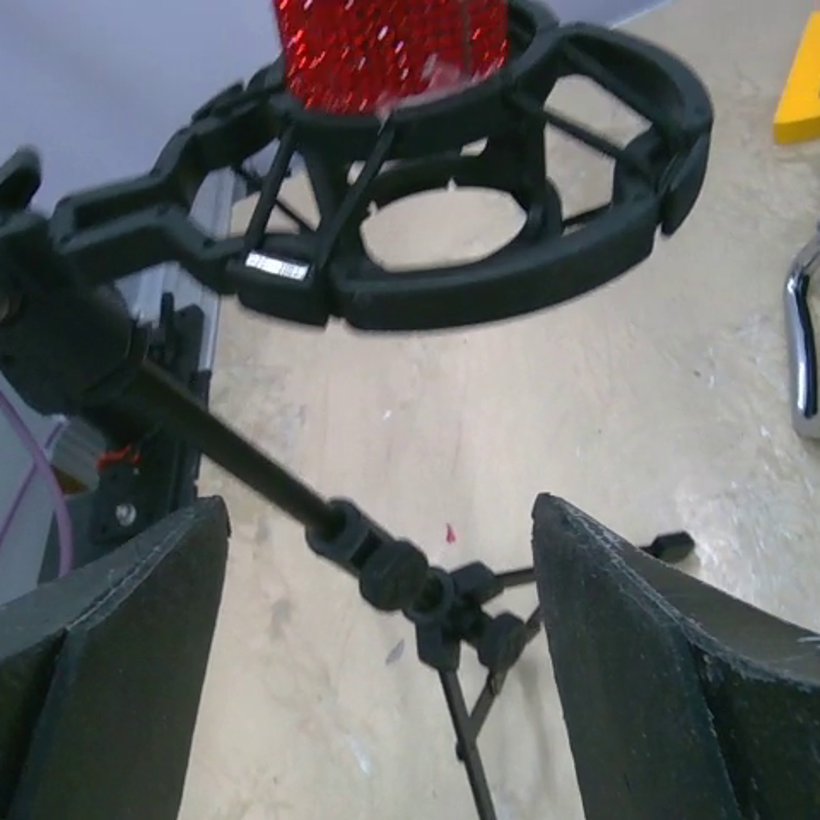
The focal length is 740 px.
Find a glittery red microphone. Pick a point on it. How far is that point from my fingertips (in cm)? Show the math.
Where the fingertips would meet: pixel (371, 552), depth ≈ 14.8 cm
Glittery red microphone: pixel (380, 52), depth ≈ 11.2 cm
Forward = object depth - fingertip depth = 11.2 - 14.8 = -3.6 cm
Right of the fingertips ≈ 0.2 cm
Down from the fingertips ≈ -8.2 cm
Total distance = √(forward² + right² + down²) = √((-3.6)² + 0.2² + (-8.2)²) = 9.0 cm
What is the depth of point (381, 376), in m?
0.477
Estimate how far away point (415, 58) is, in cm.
11.2
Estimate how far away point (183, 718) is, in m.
0.117
